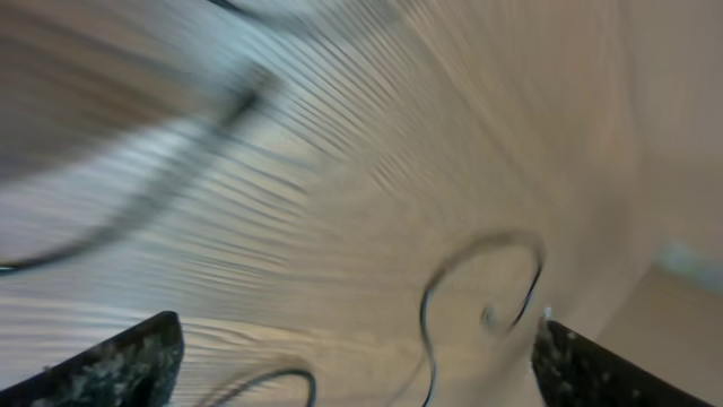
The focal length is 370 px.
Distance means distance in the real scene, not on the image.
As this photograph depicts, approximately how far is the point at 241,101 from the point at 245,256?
0.302ft

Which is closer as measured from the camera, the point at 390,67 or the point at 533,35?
the point at 390,67

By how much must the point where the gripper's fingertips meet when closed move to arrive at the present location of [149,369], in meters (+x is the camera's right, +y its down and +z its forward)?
(-0.047, 0.003, -0.014)

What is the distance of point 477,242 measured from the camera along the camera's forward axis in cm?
37.5

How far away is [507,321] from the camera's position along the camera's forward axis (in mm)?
536

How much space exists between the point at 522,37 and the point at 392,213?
0.540 ft

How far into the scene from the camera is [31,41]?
5.02 inches

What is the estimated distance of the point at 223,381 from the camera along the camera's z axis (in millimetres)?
255

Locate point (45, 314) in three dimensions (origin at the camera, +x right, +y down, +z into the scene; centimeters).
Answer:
(-14.8, 5.2, 17.0)

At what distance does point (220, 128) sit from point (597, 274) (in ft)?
2.510

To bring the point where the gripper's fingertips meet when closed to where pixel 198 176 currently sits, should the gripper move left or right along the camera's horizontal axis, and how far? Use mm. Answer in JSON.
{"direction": "left", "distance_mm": 81}

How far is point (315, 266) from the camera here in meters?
0.257

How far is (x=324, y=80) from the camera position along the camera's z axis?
0.198m

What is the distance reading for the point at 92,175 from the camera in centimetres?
15.6

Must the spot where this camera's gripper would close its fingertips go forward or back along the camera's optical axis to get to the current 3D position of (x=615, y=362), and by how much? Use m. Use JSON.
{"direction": "back", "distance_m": 0.026}

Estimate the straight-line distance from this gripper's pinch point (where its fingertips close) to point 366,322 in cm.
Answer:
24.0

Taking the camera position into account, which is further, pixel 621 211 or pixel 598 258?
pixel 598 258

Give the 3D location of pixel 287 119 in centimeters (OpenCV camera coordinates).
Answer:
(-4.0, -4.5, 19.6)

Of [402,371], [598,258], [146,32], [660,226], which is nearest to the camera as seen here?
[146,32]

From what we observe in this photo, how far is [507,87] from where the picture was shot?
292 millimetres

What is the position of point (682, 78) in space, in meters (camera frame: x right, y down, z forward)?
(0.318, -0.125, 0.361)

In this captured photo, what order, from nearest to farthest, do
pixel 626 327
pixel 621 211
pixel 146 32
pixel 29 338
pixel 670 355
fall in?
pixel 146 32 → pixel 29 338 → pixel 621 211 → pixel 670 355 → pixel 626 327

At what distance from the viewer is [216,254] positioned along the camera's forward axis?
0.208m

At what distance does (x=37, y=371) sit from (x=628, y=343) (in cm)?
123.8

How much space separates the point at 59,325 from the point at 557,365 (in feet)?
0.697

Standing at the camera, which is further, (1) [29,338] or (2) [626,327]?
(2) [626,327]

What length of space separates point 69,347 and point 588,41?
1.442 ft
